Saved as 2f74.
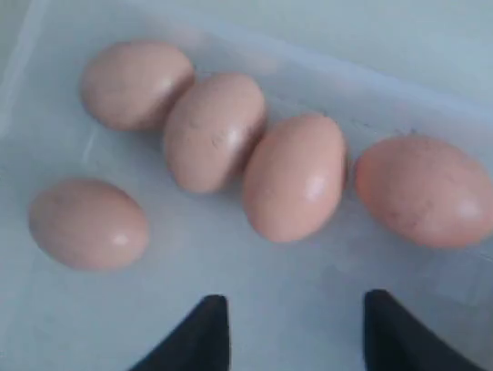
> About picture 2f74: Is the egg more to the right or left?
Left
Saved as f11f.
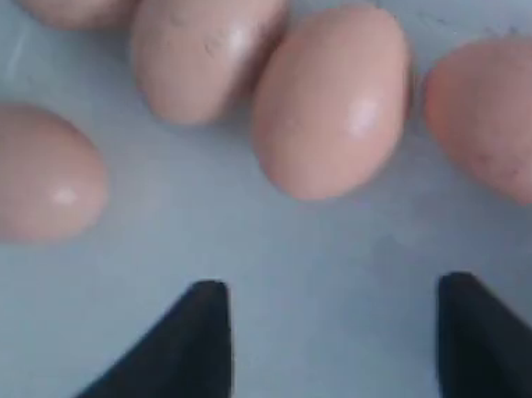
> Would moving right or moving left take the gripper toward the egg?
Left
